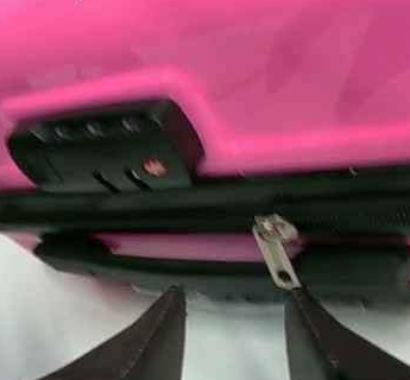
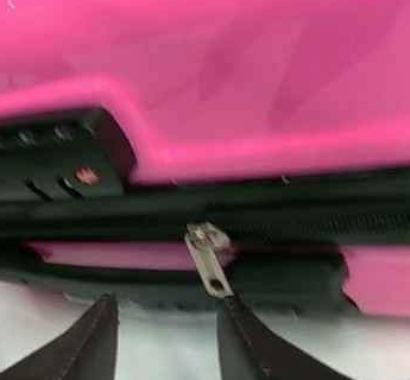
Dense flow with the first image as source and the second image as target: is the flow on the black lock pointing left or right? Left.
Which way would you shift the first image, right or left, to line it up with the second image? Left.
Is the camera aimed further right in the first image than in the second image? No.
